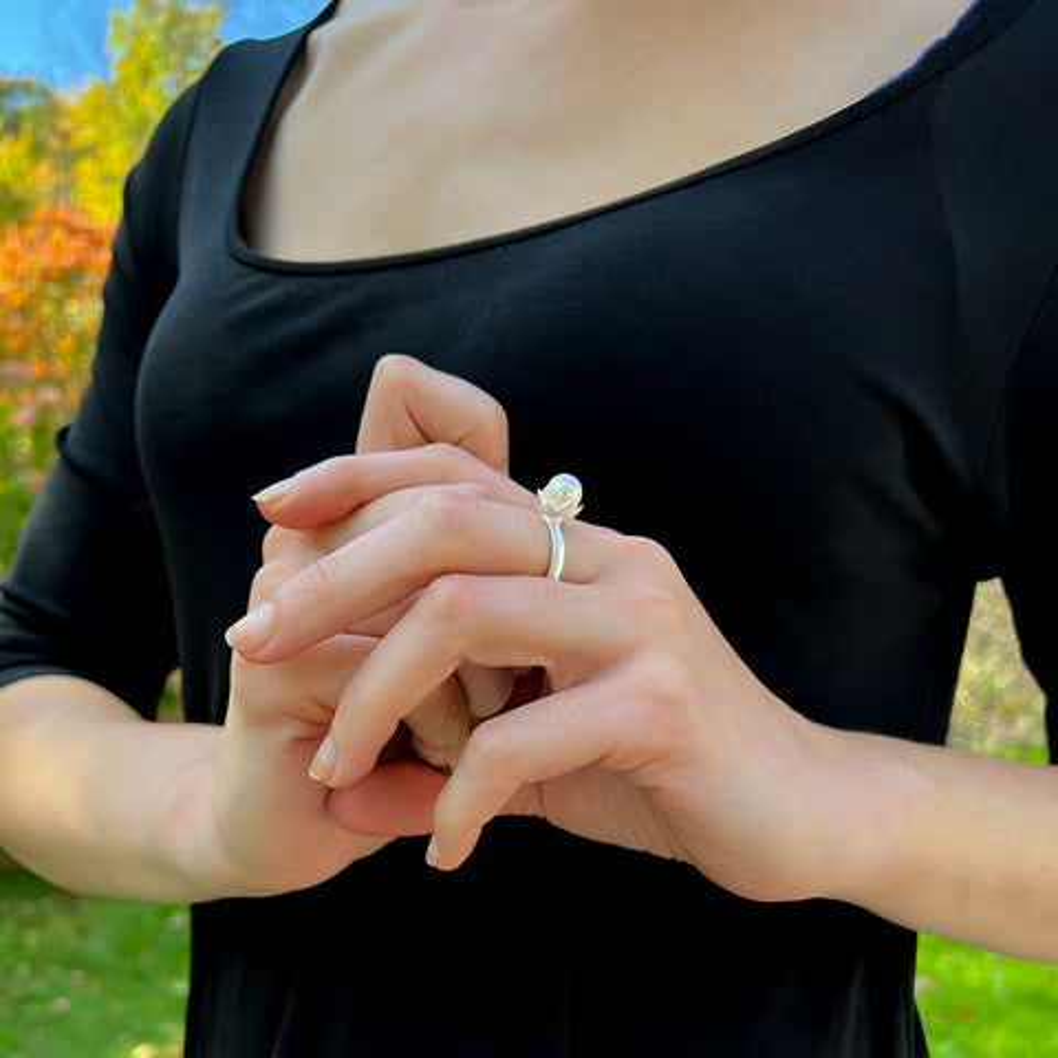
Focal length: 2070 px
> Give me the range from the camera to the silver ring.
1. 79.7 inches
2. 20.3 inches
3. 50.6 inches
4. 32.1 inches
2
